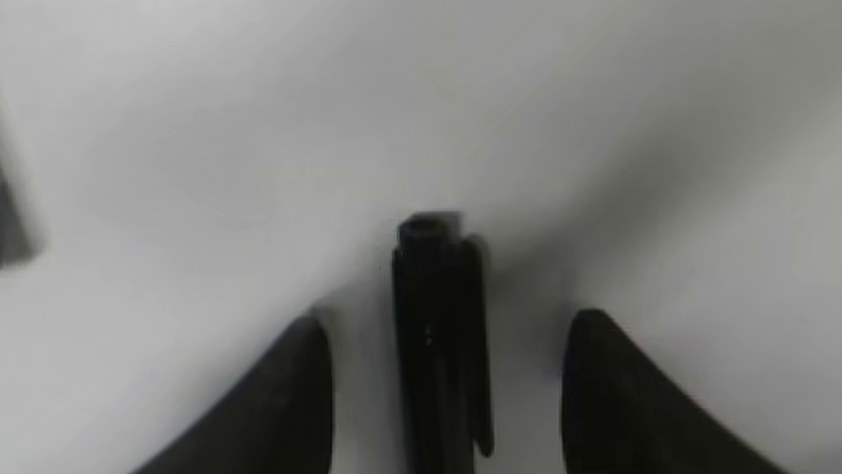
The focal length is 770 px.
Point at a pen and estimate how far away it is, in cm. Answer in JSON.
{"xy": [436, 263], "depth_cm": 11.0}
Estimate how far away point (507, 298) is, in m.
0.12
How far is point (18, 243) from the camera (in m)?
0.11
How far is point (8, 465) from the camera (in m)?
0.13
